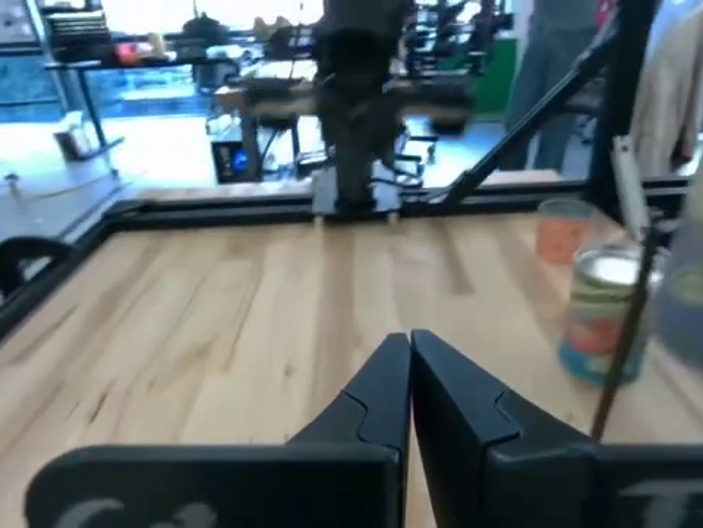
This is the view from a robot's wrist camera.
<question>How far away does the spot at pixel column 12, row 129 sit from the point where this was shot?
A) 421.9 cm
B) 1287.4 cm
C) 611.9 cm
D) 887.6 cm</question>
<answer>A)</answer>
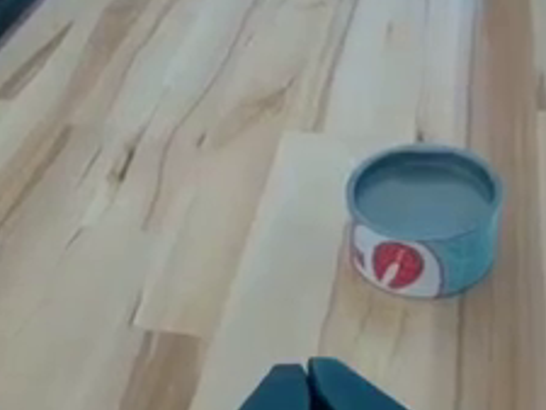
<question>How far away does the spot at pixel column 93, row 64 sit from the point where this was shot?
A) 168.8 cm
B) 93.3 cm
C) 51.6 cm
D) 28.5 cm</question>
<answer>C)</answer>
